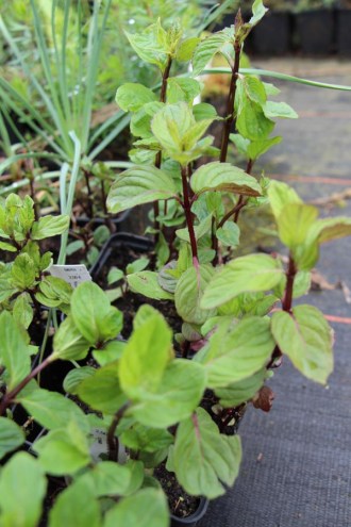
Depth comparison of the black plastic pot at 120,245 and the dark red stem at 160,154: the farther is the black plastic pot.
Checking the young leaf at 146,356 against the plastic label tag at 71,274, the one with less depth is the young leaf.
